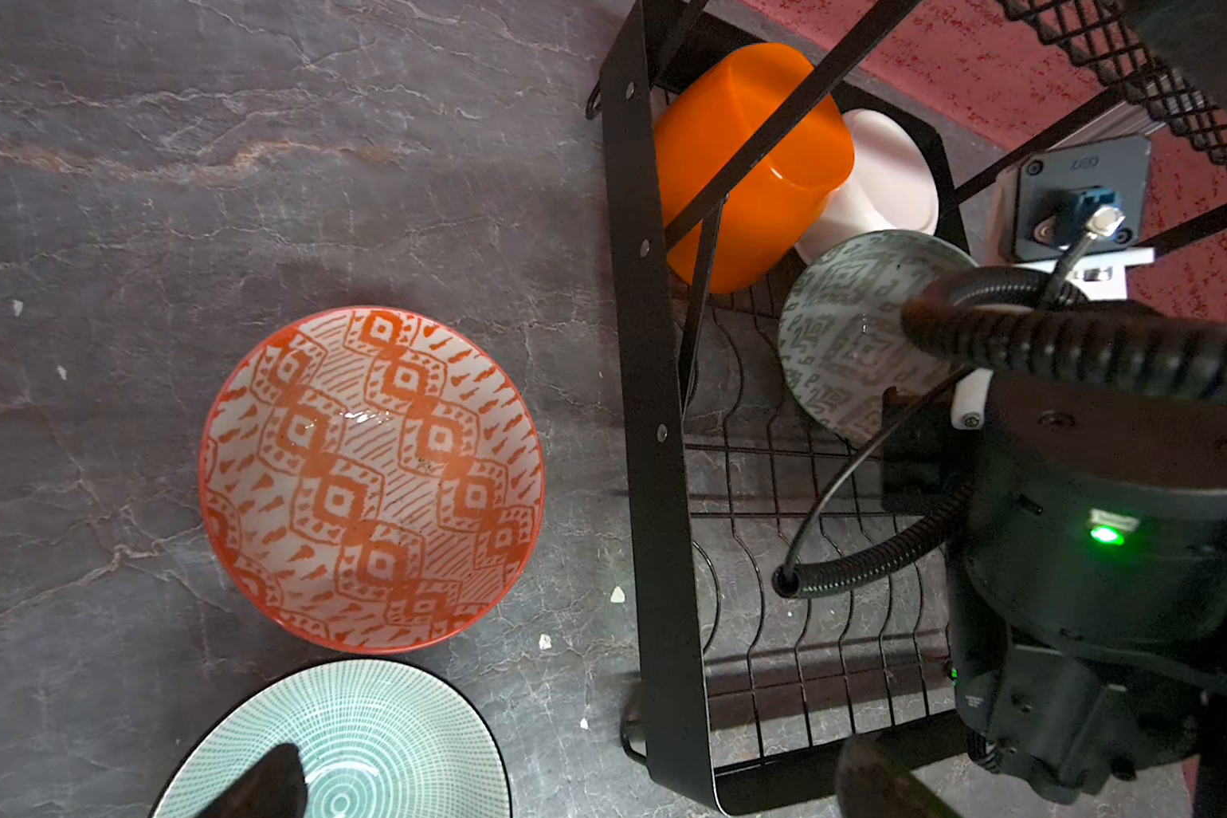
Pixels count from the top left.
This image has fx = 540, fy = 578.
Question: Which side of the image would the dish rack at pixel column 766, row 673 move toward on its way to the red-orange patterned bowl at pixel column 373, row 470, the left or the right?
Answer: Left.

Question: Hey, quick question: would the red-orange patterned bowl at pixel column 373, row 470 be narrow enough for the gripper if the fingers open to 300 millimetres?
Answer: Yes.

Question: Relative to the photo, should the dish rack at pixel column 766, row 673 be pushed down or up so it arrives at the red-orange patterned bowl at pixel column 373, row 470?
Answer: Up.

